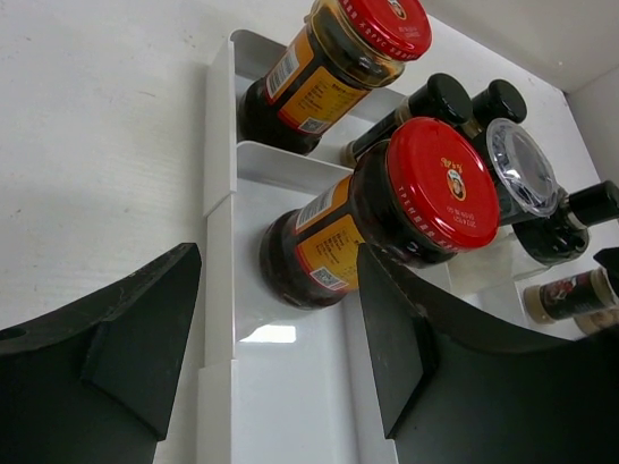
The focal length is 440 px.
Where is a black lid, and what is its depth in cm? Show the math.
Location: (441, 100)
Endpoints: (415, 92), (471, 104)
Span in pixels = √((471 − 415)² + (104 − 92)²) = 57 px
True span ≈ 4.0 cm
Depth = focal length × true span / span in pixels = 440 × 4.0 / 57 = 30.9 cm
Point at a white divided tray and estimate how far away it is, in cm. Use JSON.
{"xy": [288, 401], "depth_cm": 26.1}
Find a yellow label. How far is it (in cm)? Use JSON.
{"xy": [328, 253], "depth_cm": 23.4}
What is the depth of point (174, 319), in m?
0.12
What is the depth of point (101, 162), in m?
0.26
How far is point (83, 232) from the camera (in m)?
0.24
